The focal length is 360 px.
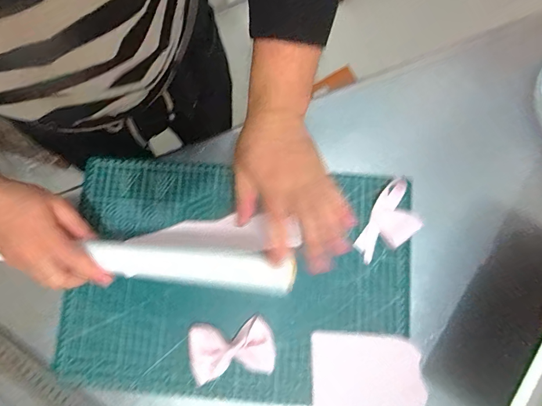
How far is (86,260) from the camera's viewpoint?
36.4 cm

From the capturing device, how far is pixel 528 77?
51.5cm

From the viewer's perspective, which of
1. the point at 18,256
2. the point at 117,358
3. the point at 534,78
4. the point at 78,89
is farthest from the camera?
the point at 534,78

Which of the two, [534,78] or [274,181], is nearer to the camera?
[274,181]

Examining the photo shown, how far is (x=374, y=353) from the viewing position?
1.539 ft

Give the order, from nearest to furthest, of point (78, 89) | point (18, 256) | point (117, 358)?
point (78, 89) → point (18, 256) → point (117, 358)

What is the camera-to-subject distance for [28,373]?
0.431 meters

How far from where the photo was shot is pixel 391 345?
463 millimetres

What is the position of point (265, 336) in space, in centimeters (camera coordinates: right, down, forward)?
(-0.7, 16.6, 44.1)

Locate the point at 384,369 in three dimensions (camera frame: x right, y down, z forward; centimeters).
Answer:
(14.4, 21.3, 46.5)

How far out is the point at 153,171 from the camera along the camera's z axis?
48.3 centimetres

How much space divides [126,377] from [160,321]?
79mm

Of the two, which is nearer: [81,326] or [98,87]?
[98,87]

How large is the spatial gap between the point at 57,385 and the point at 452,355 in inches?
20.72

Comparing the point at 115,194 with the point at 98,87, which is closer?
the point at 98,87

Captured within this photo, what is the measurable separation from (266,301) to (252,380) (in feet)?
0.316

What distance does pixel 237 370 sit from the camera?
1.472 ft

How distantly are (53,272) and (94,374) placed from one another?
16.7 centimetres

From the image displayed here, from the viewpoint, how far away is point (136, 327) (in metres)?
0.447

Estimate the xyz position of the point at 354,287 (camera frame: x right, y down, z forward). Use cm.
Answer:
(10.7, 11.1, 47.1)

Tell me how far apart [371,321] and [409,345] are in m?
0.053

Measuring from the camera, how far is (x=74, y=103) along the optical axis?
0.315 meters

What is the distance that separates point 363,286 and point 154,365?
0.935 ft
